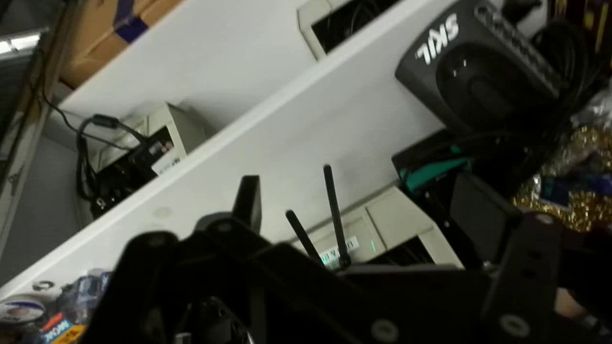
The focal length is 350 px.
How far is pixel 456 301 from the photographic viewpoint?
84 mm

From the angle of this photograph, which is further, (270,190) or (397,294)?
(270,190)

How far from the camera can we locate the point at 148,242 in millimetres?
102

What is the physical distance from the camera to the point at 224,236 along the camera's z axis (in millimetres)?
108

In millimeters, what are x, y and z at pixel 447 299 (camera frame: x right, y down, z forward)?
(33, 30, 84)

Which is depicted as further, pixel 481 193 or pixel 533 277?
pixel 481 193

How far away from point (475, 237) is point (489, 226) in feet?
0.038

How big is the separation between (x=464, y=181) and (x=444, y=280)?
0.243 ft

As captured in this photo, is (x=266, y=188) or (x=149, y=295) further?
(x=266, y=188)

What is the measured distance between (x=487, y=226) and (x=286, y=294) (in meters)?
0.092

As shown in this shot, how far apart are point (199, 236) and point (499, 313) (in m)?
0.087

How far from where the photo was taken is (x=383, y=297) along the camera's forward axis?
0.241 ft

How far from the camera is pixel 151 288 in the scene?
0.085 m

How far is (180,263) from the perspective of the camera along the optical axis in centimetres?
10.2

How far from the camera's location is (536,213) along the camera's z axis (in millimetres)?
121

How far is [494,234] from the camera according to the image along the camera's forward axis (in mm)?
131

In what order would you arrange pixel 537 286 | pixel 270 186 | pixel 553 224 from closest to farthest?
pixel 537 286 < pixel 553 224 < pixel 270 186

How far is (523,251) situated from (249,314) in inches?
3.08

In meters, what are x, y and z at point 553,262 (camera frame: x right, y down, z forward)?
(0.063, 0.023, 0.090)

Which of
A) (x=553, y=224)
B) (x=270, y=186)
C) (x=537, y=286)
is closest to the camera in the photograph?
(x=537, y=286)

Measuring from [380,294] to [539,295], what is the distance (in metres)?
0.035

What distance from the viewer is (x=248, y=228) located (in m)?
0.111

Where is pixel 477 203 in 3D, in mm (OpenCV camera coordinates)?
(69, 12, 142)
